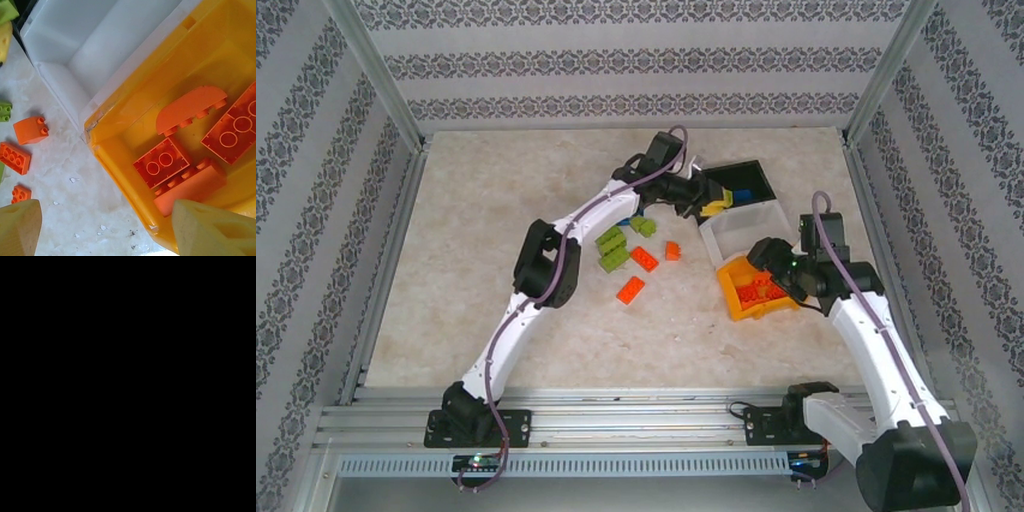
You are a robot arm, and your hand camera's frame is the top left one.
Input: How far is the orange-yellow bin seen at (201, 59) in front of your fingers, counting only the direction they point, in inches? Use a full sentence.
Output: Depth-wise, along the approach, the orange-yellow bin seen at (201, 59) lies in front of the fingers by 5.4 inches.
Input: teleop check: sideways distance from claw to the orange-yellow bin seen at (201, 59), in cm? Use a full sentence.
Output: Relative to the jaws, the side-to-side position of the orange-yellow bin seen at (201, 59) is 9.1 centimetres to the right.
